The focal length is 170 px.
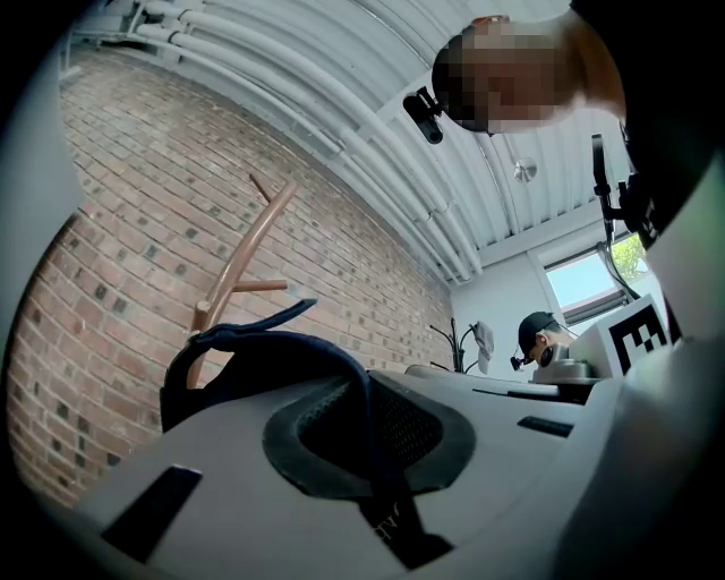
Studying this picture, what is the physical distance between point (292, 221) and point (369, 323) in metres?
0.602

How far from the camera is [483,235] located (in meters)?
1.770

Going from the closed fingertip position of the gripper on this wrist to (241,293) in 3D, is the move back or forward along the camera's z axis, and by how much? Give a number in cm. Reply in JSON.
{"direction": "forward", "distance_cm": 36.0}

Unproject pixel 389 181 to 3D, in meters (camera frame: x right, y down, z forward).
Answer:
(0.185, -0.728, 1.042)

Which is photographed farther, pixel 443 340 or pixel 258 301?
pixel 443 340

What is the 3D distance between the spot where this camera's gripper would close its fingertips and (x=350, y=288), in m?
0.719

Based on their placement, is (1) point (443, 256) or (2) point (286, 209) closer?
(2) point (286, 209)

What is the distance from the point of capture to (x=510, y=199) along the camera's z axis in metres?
1.294

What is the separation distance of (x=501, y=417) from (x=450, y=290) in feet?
7.877

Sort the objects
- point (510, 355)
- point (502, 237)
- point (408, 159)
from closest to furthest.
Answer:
1. point (408, 159)
2. point (510, 355)
3. point (502, 237)

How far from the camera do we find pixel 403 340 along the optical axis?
101.7 cm

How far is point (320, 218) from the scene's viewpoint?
823mm

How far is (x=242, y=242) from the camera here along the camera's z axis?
0.826 feet

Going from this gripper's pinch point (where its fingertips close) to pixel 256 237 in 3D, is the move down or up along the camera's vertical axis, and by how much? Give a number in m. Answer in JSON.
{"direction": "up", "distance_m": 0.146}

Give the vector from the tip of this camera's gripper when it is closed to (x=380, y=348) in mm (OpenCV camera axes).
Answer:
(85, 251, 734)

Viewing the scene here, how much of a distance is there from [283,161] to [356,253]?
2.154 ft

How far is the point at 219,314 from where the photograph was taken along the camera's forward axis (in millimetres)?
196

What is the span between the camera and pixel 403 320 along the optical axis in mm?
1086

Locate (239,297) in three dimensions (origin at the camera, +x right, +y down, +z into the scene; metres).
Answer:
(-0.376, 0.026, 0.462)

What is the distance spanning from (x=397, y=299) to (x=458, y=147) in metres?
1.351

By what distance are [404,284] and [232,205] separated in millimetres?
1122

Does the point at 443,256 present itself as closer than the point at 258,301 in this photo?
No

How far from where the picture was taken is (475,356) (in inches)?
62.45

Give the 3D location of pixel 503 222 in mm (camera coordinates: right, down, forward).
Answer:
(1633, -766, 1566)

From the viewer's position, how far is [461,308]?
76.45 inches

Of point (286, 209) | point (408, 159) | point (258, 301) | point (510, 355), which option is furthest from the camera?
point (510, 355)

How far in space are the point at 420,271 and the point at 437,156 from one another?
3.389ft
